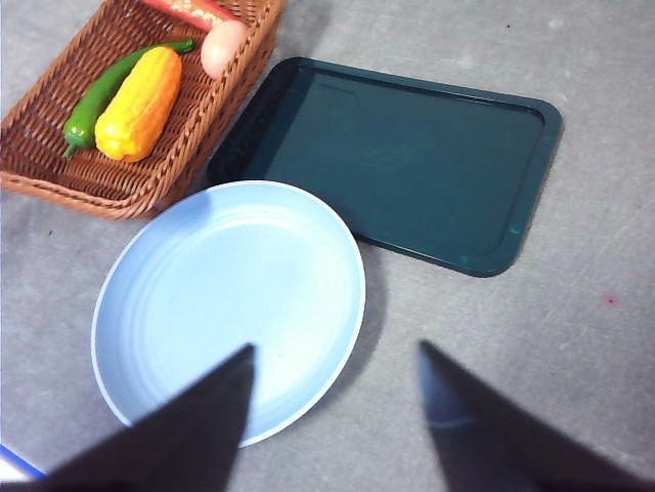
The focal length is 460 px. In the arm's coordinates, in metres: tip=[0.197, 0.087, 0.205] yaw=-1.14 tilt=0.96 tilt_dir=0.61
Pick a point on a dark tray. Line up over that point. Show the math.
Dark tray: pixel (394, 158)
Spot straight below the gripper: (408, 458)
Offset right in the picture ≈ 0.007 m (measured parallel to the ground, though from here the point appears left of the landing spot)
Offset up in the picture ≈ 0.219 m
Picture right, in the arm's axes = (cos(yaw), sin(yaw)) = (cos(-1.14), sin(-1.14)) = (0.418, -0.909)
Picture up, in the arm's axes = (-sin(yaw), cos(yaw)) = (0.909, 0.418)
Move = offset right · picture right + offset up · picture up = 0.007 · (0.418, -0.909) + 0.219 · (0.909, 0.418) = (0.202, 0.085) m
Target = tip + move = (0.197, 0.087) + (0.202, 0.085) = (0.399, 0.172) m
Length of the move = √(0.202² + 0.085²) = 0.219 m
Lined up before moving (within 0.02 m)? 0.219 ≥ 0.02, so no
